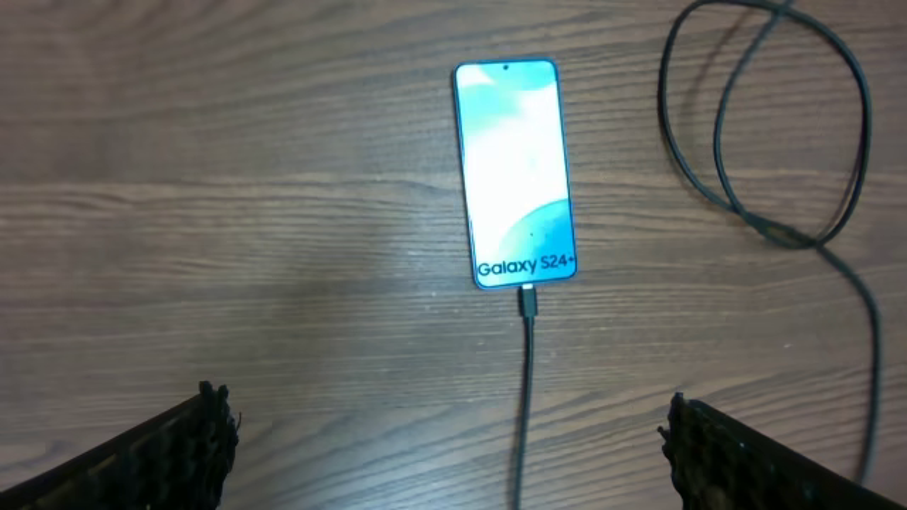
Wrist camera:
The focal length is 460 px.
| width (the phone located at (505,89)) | 2.9 inches |
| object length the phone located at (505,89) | 6.1 inches |
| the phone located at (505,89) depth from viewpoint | 12.7 inches |
